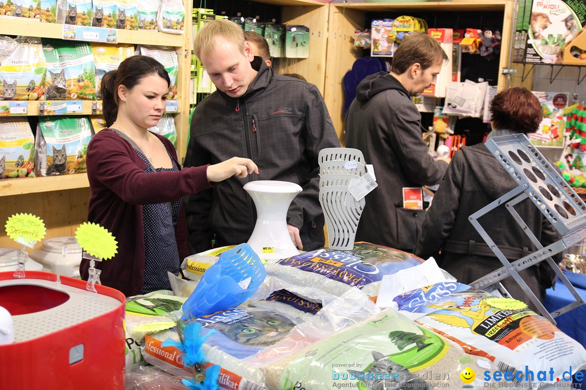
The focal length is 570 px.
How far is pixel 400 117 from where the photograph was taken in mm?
2848

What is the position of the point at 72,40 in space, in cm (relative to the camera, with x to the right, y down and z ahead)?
(-115, -81, 297)

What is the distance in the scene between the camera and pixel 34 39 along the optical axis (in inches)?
110

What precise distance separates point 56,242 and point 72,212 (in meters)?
0.38

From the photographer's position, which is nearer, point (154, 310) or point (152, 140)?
point (154, 310)

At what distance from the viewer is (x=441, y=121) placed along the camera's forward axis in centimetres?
421

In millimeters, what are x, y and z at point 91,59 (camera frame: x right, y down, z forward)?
(-1080, -730, 3043)

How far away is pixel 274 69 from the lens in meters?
4.81

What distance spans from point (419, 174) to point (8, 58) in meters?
2.09

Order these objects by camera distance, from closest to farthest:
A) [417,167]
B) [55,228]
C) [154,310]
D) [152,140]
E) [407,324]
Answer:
[407,324] < [154,310] < [152,140] < [417,167] < [55,228]

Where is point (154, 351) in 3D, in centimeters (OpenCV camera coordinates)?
(-29, 32, 118)

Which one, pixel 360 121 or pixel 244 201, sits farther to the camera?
pixel 360 121

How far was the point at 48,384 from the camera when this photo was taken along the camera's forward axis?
86cm

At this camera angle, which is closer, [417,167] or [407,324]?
[407,324]

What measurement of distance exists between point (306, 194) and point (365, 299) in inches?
34.1

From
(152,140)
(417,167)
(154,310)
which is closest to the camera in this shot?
(154,310)

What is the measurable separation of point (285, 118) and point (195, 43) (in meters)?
0.44

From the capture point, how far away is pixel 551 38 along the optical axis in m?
3.59

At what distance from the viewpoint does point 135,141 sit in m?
1.96

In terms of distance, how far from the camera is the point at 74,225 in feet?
11.7

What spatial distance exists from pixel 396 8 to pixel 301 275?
11.4 ft

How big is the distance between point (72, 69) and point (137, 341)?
216cm

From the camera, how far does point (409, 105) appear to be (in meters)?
2.89
